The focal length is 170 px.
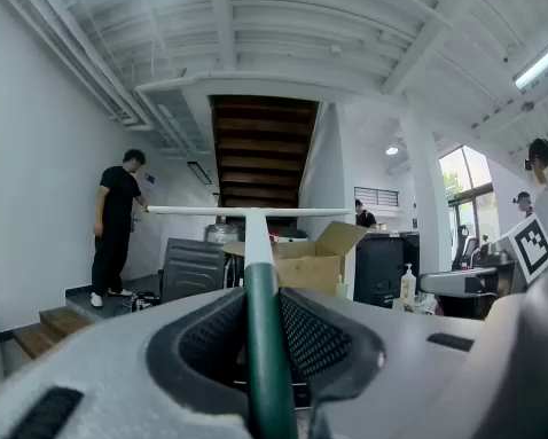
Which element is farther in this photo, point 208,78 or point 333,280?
point 208,78

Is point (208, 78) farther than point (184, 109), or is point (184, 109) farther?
point (184, 109)

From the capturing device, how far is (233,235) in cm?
222.0

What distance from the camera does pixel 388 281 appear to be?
146.1 centimetres

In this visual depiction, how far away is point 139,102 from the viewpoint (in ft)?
4.684

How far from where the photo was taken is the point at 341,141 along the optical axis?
4.998 ft

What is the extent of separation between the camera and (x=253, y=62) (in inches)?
52.45

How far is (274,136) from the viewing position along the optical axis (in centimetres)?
213.4

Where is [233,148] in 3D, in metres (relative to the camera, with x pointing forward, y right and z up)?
(2.129, -0.535, 0.943)

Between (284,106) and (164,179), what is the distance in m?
2.687

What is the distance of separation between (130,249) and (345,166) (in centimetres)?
317.9

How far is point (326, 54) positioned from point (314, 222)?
1.919 metres

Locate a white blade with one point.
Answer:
(250, 213)

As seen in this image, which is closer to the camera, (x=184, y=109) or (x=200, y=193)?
(x=184, y=109)

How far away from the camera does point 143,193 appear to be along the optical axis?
2.453 m

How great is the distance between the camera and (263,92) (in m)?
1.484

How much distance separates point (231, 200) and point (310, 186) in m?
1.375

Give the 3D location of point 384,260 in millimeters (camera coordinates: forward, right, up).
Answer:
(1489, 1041, -401)
